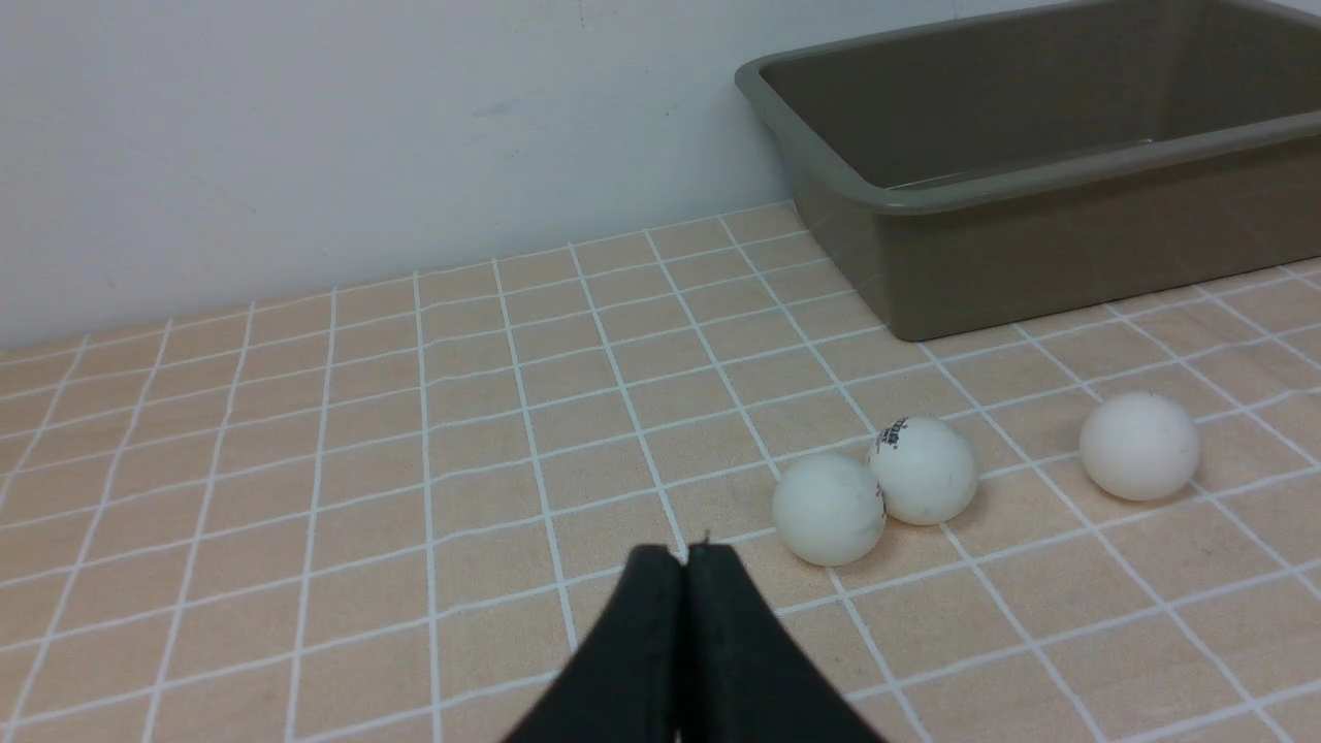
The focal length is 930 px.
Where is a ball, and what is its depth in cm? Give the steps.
Position in the image: (828, 507)
Edges: (812, 456), (843, 563)
Apparent size = sqrt((843 - 812)^2 + (563 - 456)^2) = 111 px
Real size: about 3.8 cm
Depth = focal length * real size / apparent size = 930 * 3.8 / 111 = 31.8 cm
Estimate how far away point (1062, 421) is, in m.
0.390
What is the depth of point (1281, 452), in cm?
36.0
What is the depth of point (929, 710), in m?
0.285
